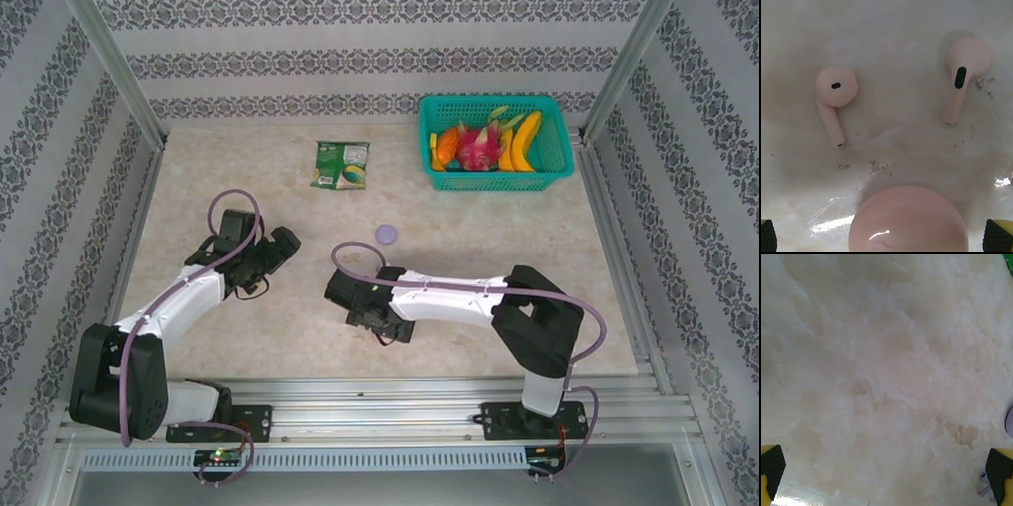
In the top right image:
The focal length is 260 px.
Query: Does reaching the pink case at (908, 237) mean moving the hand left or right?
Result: Right
